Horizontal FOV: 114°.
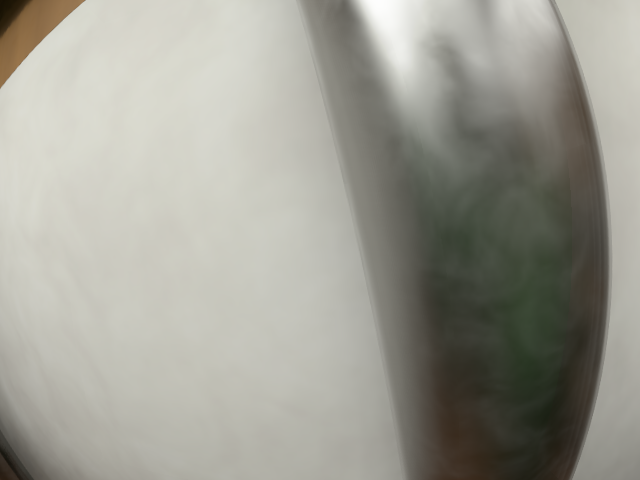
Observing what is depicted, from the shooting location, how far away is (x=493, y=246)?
0.632ft

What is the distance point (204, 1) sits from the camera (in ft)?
1.670

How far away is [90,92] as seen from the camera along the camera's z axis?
23.38 inches

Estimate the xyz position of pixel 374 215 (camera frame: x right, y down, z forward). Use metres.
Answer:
(0.044, -0.020, 0.256)

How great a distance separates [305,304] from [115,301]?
493 millimetres

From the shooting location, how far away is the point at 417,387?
0.265 metres

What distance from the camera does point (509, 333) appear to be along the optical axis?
0.651 ft

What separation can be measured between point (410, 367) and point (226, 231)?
0.429 metres

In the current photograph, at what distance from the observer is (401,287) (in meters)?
0.252

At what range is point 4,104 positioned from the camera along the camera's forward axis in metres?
0.677

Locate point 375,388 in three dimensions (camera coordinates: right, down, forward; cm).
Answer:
(11.1, 29.6, 58.8)

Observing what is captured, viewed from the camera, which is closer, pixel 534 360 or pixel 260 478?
pixel 534 360

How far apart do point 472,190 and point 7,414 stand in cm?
259.8

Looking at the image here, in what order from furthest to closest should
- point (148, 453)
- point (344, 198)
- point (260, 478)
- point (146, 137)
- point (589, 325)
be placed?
point (148, 453) > point (260, 478) > point (146, 137) > point (344, 198) > point (589, 325)

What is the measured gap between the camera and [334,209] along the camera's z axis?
0.541 meters

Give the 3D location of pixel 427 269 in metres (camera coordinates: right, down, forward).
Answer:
(0.078, 0.021, 0.224)

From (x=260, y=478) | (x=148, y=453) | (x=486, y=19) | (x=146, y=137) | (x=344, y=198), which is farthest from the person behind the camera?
(x=148, y=453)

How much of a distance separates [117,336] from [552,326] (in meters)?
0.889

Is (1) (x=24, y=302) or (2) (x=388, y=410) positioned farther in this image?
(1) (x=24, y=302)

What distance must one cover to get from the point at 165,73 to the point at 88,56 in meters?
0.305

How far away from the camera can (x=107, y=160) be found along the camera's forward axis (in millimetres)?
613

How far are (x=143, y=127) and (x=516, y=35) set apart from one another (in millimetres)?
668

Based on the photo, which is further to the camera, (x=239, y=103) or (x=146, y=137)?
(x=146, y=137)
